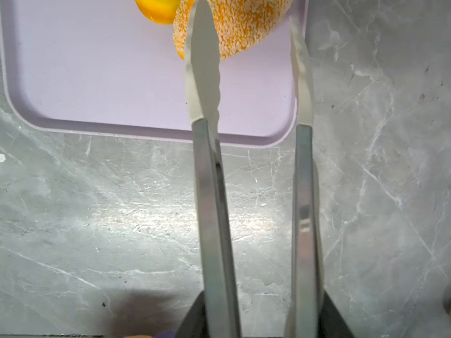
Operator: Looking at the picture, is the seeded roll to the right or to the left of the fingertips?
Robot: Left.
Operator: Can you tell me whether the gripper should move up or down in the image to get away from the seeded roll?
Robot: Down.
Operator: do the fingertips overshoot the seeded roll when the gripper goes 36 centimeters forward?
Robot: Yes.
